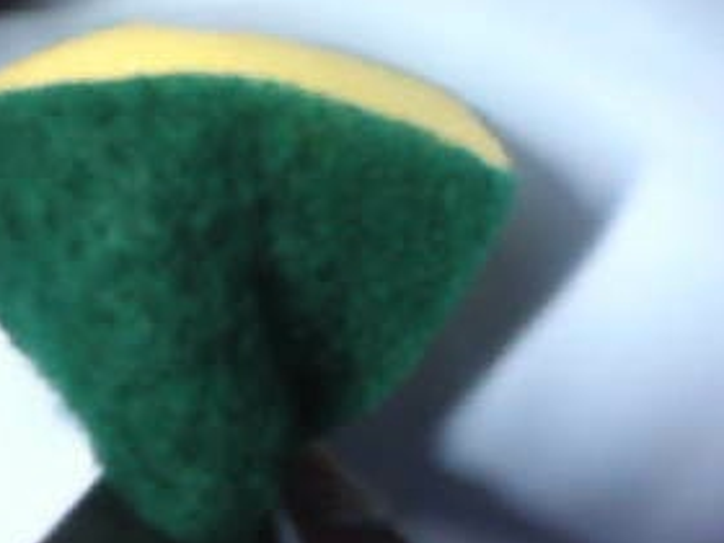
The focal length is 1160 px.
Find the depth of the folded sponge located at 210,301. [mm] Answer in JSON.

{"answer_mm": 157}

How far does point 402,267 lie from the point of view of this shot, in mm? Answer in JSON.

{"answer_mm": 174}

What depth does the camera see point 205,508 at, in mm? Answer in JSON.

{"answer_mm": 161}

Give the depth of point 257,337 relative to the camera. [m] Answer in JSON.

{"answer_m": 0.162}

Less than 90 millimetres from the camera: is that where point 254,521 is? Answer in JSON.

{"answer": false}

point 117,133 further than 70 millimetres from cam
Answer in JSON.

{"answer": true}

